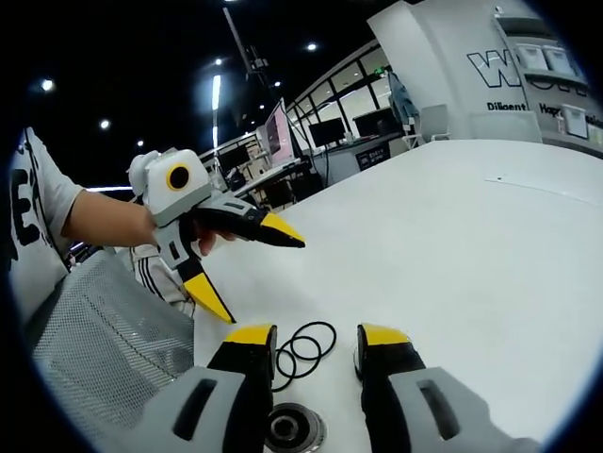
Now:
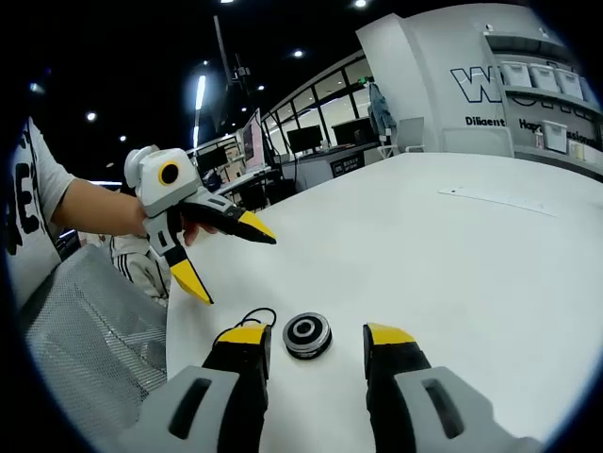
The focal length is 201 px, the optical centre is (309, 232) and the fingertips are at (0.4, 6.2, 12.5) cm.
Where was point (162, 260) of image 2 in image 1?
[175, 274]
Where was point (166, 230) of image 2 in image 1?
[178, 240]
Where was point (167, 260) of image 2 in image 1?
[180, 275]
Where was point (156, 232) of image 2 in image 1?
[168, 243]
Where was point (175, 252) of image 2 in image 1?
[189, 265]
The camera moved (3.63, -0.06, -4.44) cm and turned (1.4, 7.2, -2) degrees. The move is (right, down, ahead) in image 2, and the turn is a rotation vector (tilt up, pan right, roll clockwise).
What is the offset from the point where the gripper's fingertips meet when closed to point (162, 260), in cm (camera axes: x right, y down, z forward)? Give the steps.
In image 1: (175, 274)
Lens distortion: too large to triangulate
Estimated depth ≈ 15.4 cm
Right of the camera ≈ -14.2 cm
Down from the camera ≈ 2.7 cm
Offset = (right, down, depth) - fingertips = (-14.2, 2.7, 15.4) - (0.4, 6.2, 12.5) = (-14.6, -3.5, 2.9) cm
Between the fingers? no
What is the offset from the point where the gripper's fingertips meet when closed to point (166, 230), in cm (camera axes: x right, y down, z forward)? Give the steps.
In image 1: (178, 240)
Lens distortion: too large to triangulate
Estimated depth ≈ 17.7 cm
Right of the camera ≈ -15.6 cm
Down from the camera ≈ -0.2 cm
Offset = (right, down, depth) - fingertips = (-15.6, -0.2, 17.7) - (0.4, 6.2, 12.5) = (-16.0, -6.4, 5.2) cm
Between the fingers? no
